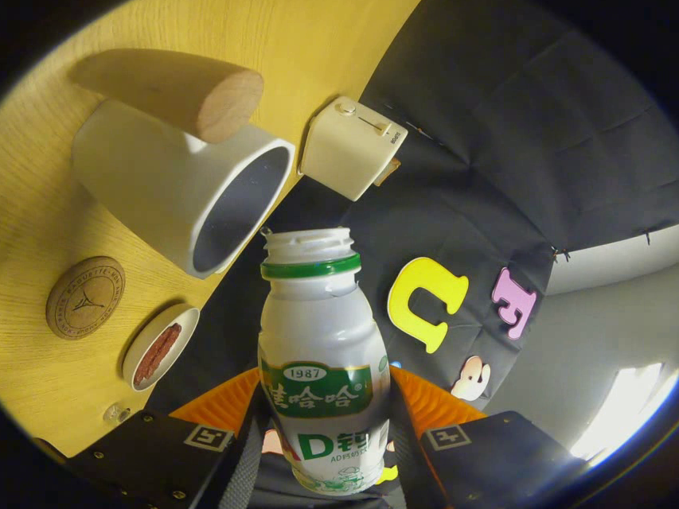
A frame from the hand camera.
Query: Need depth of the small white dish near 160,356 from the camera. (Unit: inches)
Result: 11.3 inches.
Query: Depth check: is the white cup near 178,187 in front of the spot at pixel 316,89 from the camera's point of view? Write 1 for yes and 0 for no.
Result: 1
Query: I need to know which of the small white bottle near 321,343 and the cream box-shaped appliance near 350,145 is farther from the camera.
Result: The cream box-shaped appliance.
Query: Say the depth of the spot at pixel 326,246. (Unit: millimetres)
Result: 91 millimetres.
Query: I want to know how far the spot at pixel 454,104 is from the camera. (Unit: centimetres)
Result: 67.6 centimetres.
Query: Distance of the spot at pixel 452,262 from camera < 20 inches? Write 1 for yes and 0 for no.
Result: 0
